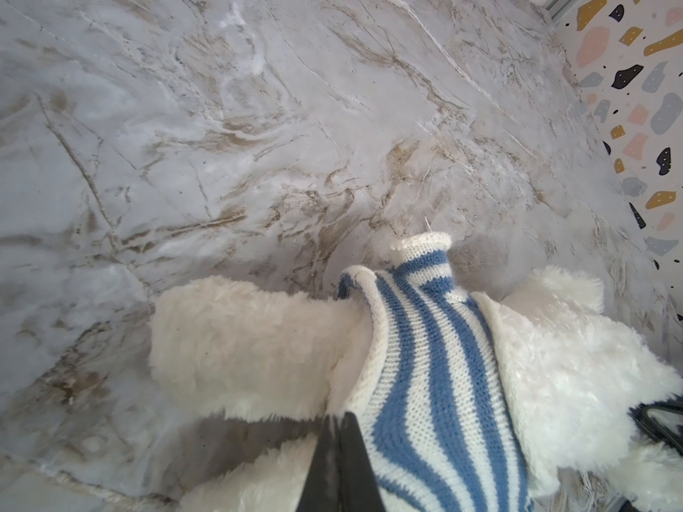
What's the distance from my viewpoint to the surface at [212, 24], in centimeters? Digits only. 25.3
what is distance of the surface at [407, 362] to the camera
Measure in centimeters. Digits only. 11.1
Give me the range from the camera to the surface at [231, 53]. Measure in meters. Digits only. 0.253
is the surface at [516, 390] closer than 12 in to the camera yes
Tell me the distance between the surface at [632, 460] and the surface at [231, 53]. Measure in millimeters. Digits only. 385
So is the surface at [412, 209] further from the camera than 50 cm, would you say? no
